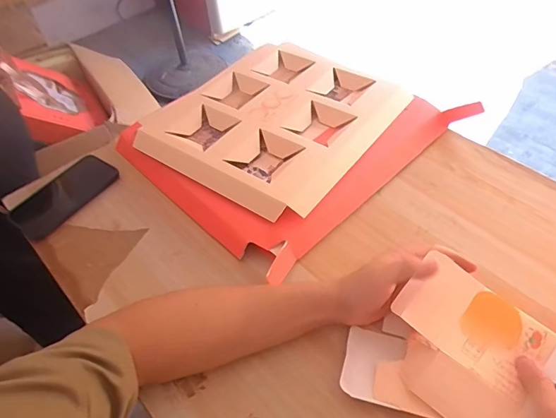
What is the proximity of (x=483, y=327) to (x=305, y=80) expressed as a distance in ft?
1.566

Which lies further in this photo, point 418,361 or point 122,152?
point 122,152

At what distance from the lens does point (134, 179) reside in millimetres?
643

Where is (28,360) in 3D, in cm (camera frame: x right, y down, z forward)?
(-20.7, 12.6, 34.4)

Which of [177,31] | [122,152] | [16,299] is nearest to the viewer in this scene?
[122,152]

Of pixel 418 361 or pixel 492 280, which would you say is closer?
pixel 418 361

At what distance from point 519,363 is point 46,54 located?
1.452 meters

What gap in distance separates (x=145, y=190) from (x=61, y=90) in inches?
25.89

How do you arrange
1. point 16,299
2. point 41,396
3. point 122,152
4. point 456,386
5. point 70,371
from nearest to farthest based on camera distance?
1. point 41,396
2. point 70,371
3. point 456,386
4. point 122,152
5. point 16,299

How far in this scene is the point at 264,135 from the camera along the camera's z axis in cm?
63.2

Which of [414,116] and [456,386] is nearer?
[456,386]

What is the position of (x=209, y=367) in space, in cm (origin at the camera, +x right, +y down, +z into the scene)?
(-7.4, 17.1, 44.8)

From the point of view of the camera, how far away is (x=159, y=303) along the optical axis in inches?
16.92

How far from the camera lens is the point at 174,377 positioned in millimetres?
436

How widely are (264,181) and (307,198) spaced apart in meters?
0.074

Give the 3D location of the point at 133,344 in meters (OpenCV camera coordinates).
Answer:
(-0.144, 0.135, 0.414)

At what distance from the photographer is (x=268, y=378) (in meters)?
0.454

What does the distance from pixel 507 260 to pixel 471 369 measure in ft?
0.639

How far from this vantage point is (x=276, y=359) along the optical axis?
46.2cm

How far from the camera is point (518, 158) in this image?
1.610m

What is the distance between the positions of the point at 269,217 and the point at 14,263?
0.524 m

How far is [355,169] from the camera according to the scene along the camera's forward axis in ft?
1.961

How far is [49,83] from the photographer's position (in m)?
1.059
